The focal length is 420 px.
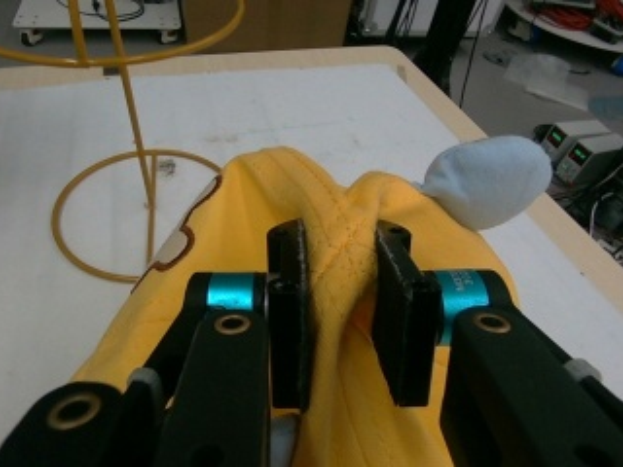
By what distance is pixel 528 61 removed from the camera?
2329 millimetres

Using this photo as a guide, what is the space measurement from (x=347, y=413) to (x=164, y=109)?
462 millimetres

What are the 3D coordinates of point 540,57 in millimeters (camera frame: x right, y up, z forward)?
(1255, 970, 2369)

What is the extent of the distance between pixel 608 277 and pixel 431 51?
1.168 m

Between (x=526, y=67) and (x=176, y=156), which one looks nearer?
(x=176, y=156)

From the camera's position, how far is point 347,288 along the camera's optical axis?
0.089m

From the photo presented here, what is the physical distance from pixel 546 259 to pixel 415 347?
38.1cm

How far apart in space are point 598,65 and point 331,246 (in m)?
3.043

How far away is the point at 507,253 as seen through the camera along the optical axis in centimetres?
39.8

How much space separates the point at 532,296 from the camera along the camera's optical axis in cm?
36.7

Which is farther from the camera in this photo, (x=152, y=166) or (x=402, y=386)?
(x=152, y=166)

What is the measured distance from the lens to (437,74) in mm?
1424

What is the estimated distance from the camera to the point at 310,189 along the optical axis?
0.366 feet

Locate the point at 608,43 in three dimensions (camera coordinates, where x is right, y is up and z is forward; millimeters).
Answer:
(1588, 1018, 2325)

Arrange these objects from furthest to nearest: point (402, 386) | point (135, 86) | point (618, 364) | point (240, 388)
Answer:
point (135, 86) → point (618, 364) → point (402, 386) → point (240, 388)

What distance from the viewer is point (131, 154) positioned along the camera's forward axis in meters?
0.410

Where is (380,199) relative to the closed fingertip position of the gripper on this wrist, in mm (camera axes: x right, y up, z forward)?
(15, 16, 4)

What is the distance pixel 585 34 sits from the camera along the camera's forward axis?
237.3 cm

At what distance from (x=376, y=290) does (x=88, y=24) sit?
2.117m

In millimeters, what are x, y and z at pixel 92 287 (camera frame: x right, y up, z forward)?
(-165, -40, 311)

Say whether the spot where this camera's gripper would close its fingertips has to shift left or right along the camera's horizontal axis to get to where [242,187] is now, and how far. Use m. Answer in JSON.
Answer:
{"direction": "left", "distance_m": 0.026}

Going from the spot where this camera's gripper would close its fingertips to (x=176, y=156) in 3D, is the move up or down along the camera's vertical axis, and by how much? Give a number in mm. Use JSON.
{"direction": "up", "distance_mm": 84}

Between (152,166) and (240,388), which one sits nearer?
(240,388)

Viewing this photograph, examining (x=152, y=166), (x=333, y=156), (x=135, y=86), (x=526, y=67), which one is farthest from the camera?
(x=526, y=67)

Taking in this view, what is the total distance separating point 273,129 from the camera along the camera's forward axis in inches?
18.79

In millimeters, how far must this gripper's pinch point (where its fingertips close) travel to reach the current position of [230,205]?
38

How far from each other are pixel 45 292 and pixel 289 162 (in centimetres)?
26.5
